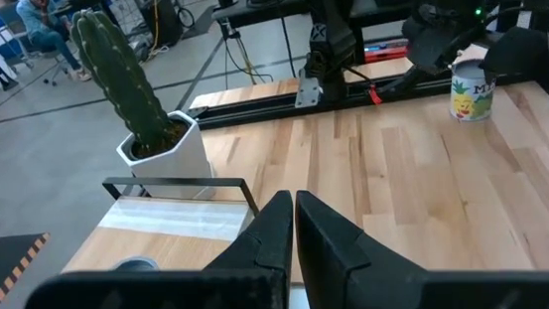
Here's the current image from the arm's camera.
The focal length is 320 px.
Distance of the surface at [365, 114] from the lens, in cm? 65.2 cm.
Give me the range from the camera to the surface at [449, 166]. [cm] 49.9 cm.
the depth at the surface at [322, 302], in cm? 7.5 cm.
Find the difference in distance from the camera, the surface at [196, 24] versus the surface at [96, 71]. [cm] 421.5 cm.
